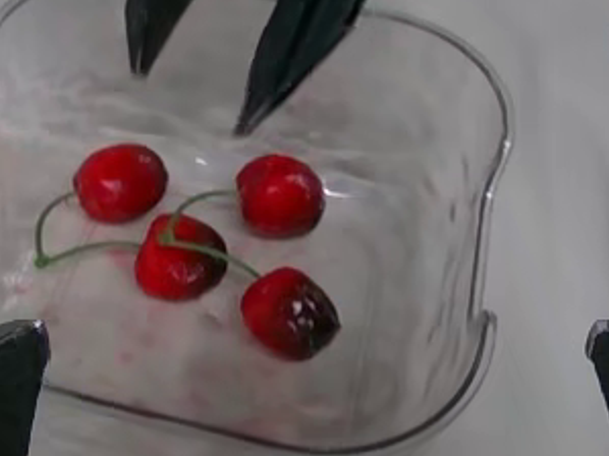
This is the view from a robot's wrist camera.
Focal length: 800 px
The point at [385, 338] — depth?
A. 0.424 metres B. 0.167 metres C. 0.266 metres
C
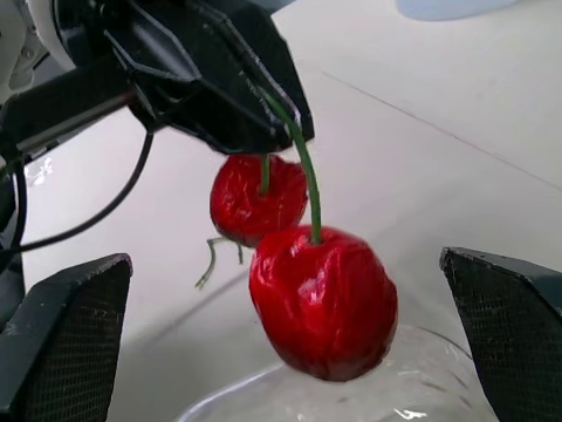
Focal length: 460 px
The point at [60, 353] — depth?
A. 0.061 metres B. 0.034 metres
A
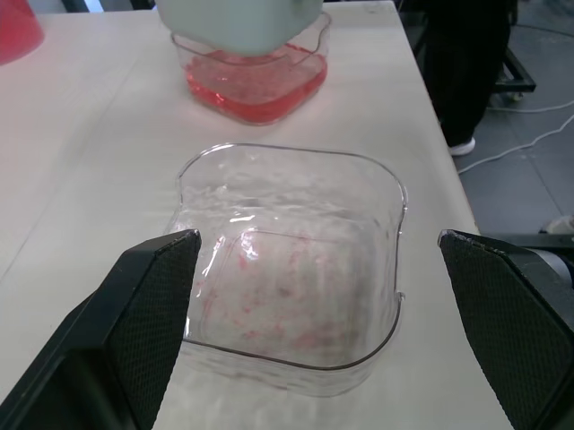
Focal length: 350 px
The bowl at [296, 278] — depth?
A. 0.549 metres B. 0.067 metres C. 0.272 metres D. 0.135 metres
C
